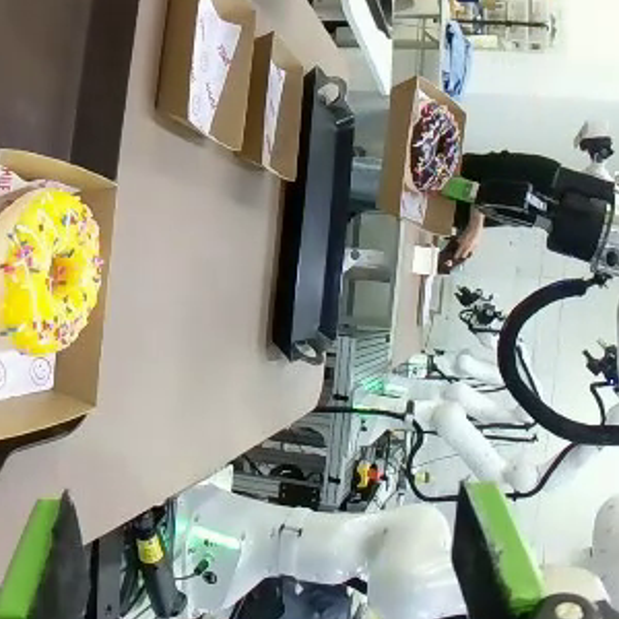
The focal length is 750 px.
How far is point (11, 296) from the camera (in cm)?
36.6
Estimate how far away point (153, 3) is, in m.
0.56
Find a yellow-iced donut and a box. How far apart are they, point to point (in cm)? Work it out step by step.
Yellow-iced donut: pixel (42, 267), depth ≈ 38.0 cm
Box: pixel (42, 411), depth ≈ 41.0 cm
Gap across the image ≈ 8.3 cm
Depth gap = 41.0 − 38.0 = 3.0 cm
Distance = √(gap across the image² + depth gap²) = √(8.3² + 3.0²) = 8.8 cm
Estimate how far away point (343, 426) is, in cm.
256.7
